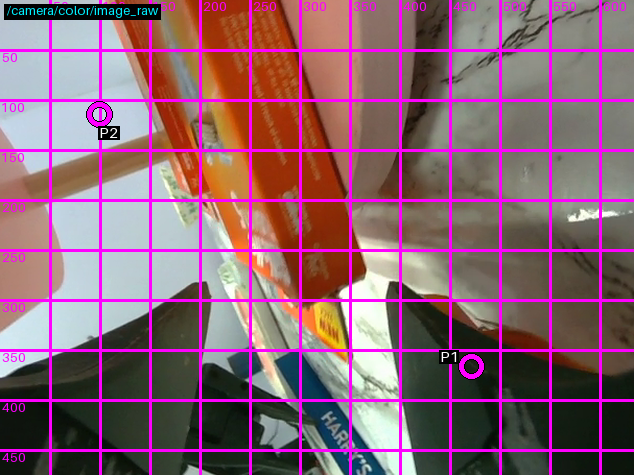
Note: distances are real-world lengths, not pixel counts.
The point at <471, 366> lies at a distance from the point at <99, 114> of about 96.5 cm.
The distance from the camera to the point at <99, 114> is 85.7 cm.
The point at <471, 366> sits 7.3 cm from the camera.
